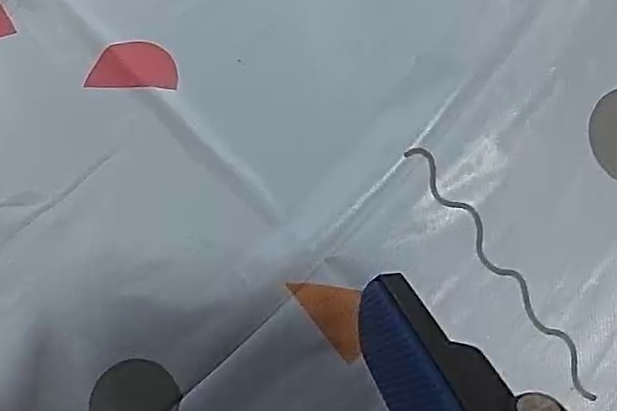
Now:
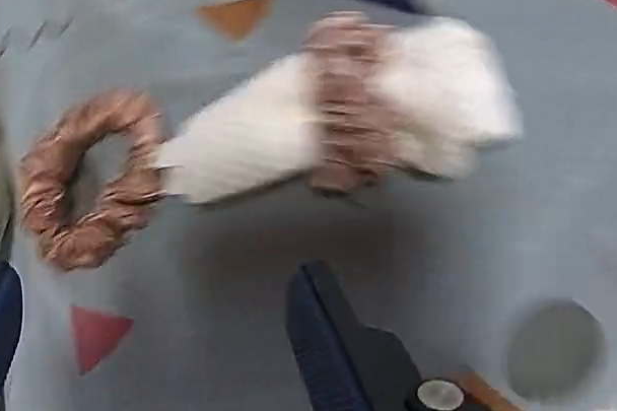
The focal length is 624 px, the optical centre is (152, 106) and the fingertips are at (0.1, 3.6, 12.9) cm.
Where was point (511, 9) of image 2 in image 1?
[25, 134]
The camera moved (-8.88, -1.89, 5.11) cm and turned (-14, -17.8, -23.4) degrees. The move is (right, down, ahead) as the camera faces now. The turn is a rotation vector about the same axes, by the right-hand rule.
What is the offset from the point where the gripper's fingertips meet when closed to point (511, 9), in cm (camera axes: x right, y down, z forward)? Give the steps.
Match in image 1: (25, 134)
Lens distortion: too large to triangulate
Estimated depth ≈ 18.5 cm
Right of the camera ≈ 12.2 cm
Down from the camera ≈ -3.3 cm
From the fingertips = (right, down, depth) - fingertips = (12.2, -3.3, 18.5) - (0.1, 3.6, 12.9) = (12.1, -6.9, 5.6) cm
Would the fingertips close on that exact spot? no
